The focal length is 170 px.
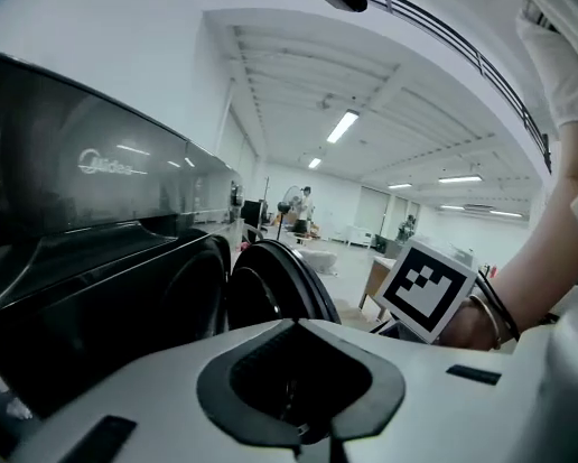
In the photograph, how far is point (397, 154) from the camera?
361.4 centimetres

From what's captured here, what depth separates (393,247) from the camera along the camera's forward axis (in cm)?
456.6

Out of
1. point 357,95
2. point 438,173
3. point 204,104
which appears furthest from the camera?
point 438,173

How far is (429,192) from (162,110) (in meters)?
6.718

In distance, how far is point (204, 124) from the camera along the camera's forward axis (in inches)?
64.58

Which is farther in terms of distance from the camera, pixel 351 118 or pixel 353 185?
pixel 353 185

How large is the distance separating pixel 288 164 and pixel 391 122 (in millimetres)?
3462

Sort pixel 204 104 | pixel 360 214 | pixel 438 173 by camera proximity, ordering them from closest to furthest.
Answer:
pixel 204 104, pixel 438 173, pixel 360 214

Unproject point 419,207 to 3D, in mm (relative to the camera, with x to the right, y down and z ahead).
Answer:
(4558, -852, 4996)

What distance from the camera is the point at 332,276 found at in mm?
2993

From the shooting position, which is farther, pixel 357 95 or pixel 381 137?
pixel 381 137

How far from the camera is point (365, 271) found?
337.6 centimetres

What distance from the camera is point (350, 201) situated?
534.1 centimetres

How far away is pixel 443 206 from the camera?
177.44 inches

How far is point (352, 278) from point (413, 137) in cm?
307.3

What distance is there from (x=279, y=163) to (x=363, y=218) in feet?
10.961

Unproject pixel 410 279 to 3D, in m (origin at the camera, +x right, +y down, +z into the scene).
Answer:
(0.101, 0.040, 0.119)

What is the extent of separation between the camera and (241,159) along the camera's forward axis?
12.580 ft

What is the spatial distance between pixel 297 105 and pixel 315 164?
7.883ft

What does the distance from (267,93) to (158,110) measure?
2212mm

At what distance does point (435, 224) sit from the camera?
189.94 inches

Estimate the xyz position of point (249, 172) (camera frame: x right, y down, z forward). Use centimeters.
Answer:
(-118.1, -176.8, 480.3)

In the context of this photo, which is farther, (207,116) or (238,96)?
(238,96)
